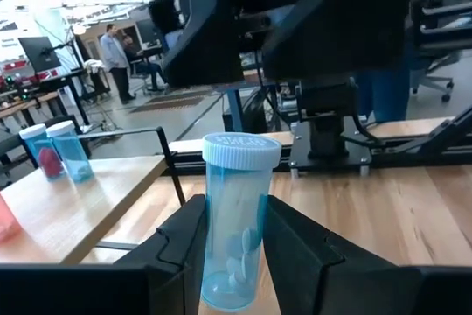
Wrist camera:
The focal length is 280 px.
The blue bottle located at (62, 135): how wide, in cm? It's about 2.2 centimeters across.
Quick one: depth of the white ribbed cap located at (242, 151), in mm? Close to 89 millimeters.
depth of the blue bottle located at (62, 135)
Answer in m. Roughly 0.282 meters from the viewpoint.
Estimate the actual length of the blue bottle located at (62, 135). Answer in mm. 64 millimeters or so.
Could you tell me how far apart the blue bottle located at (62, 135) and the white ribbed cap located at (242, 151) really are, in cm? About 25.2 centimeters apart.
